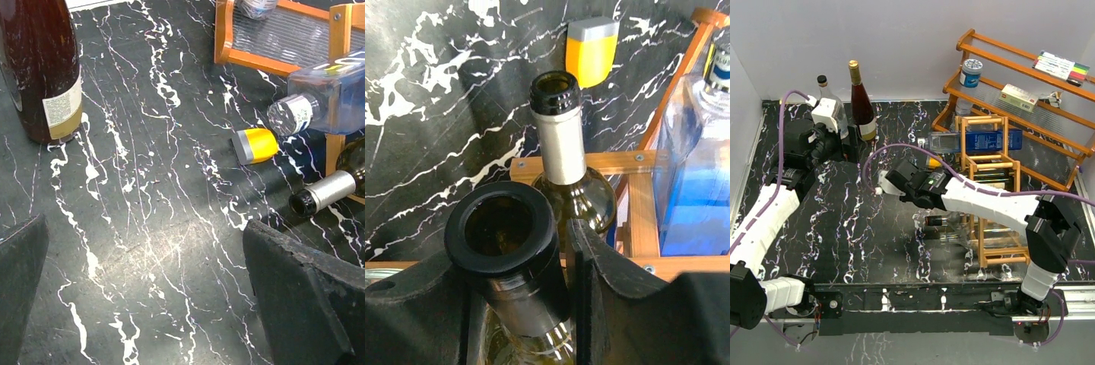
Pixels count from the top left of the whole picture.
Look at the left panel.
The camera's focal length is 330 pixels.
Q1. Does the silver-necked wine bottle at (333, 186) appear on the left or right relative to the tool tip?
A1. right

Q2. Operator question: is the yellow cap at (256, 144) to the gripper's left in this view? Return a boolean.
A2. false

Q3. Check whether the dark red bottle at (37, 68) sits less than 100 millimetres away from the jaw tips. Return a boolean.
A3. false

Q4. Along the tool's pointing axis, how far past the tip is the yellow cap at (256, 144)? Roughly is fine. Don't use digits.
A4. two hundred thirty-one millimetres

